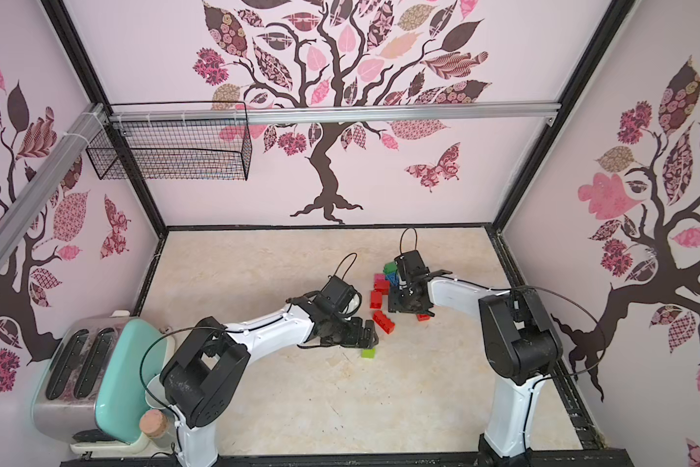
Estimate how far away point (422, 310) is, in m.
0.931
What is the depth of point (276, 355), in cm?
93.1
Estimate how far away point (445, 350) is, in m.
0.944
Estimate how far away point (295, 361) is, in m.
0.928
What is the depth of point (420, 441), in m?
0.807
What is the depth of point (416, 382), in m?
0.889
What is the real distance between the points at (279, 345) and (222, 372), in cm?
14.0
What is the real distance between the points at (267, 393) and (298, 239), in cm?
53.1
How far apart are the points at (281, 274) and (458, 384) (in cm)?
58.0
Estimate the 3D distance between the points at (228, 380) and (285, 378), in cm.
44.3
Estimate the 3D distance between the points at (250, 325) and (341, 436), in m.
0.434
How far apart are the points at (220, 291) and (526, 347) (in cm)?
81.1
